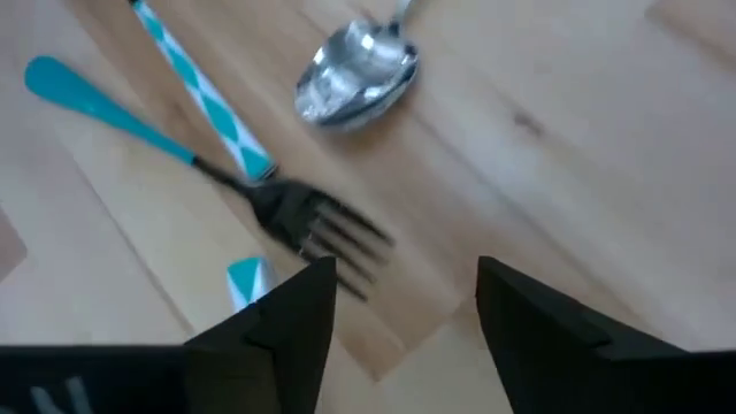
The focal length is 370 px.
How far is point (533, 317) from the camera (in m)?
0.08
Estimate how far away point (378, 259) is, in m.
0.13
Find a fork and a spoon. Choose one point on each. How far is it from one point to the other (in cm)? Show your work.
Fork: pixel (303, 216), depth ≈ 13.9 cm
Spoon: pixel (363, 61), depth ≈ 13.0 cm
Gap across the image ≈ 5.9 cm
Depth gap = 13.9 - 13.0 = 0.9 cm
Distance = √(gap across the image² + depth gap²) = √(5.9² + 0.9²) = 6.0 cm
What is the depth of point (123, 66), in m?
0.17
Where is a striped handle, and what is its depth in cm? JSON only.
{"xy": [251, 156], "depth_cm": 14.2}
